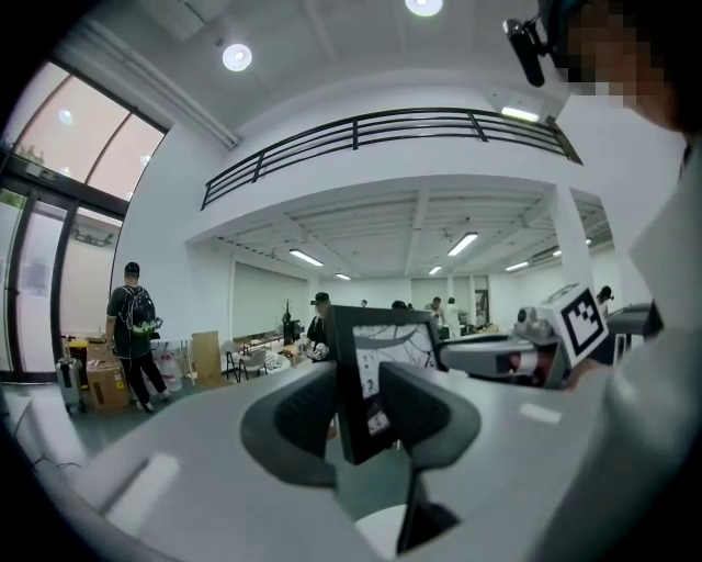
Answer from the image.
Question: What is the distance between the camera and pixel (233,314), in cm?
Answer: 321.2 centimetres

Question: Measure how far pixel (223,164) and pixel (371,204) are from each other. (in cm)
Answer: 350.5 centimetres

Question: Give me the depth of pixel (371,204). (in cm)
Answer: 214.4 centimetres

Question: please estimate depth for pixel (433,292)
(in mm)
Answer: 5370 millimetres

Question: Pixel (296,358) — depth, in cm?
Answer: 369.6 centimetres

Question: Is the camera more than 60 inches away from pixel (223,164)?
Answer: Yes

